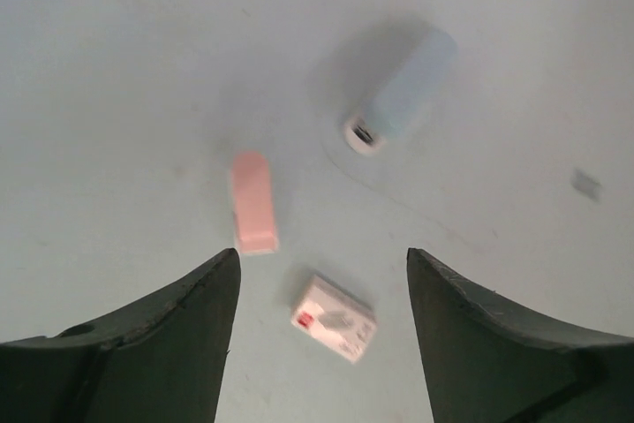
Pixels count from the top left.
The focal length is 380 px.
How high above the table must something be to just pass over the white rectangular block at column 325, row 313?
18 mm
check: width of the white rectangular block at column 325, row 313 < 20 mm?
nope
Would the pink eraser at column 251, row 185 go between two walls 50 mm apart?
yep
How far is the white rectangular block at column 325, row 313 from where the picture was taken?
250 mm
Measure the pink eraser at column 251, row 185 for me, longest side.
64 mm
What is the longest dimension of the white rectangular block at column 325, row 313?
54 mm
